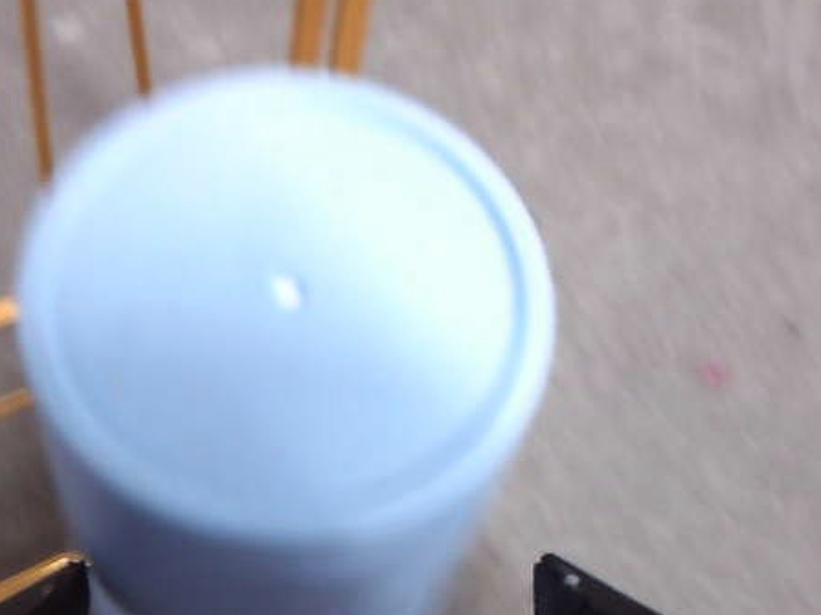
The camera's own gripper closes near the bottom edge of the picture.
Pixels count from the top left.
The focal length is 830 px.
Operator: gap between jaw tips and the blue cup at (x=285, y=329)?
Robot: 5.8 cm.
